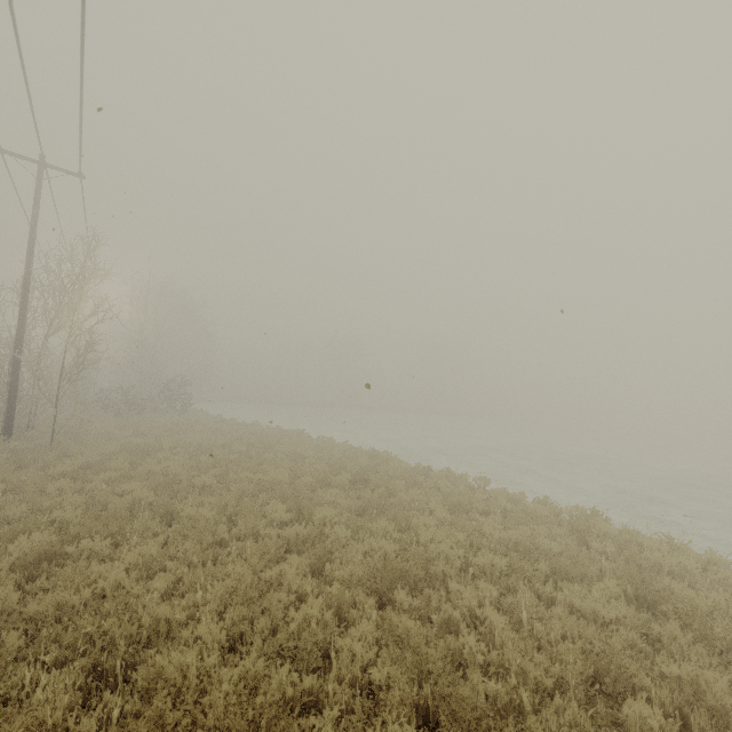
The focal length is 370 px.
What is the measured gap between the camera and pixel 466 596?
5695 millimetres

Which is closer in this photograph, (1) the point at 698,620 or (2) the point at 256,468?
(1) the point at 698,620

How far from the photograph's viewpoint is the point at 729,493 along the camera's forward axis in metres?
16.0

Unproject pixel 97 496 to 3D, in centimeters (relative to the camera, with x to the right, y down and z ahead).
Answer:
(-649, 317, 885)

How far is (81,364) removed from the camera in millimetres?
14609

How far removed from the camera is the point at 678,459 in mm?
27172

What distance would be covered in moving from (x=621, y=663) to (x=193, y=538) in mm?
6676

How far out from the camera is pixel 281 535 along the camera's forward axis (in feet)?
25.2

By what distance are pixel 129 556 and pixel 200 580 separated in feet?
3.75

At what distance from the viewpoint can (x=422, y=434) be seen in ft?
111

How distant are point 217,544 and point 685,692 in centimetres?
721

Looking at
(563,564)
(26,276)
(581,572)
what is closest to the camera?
(563,564)

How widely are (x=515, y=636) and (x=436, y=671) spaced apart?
1584mm

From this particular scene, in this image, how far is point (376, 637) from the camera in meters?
4.77

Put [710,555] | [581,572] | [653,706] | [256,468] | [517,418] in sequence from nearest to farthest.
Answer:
[653,706]
[581,572]
[710,555]
[256,468]
[517,418]

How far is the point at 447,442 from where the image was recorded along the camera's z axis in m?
28.1

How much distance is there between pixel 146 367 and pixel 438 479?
2868cm

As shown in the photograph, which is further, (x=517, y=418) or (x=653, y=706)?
(x=517, y=418)

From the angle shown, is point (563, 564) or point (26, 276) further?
point (26, 276)

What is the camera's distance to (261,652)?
425 cm
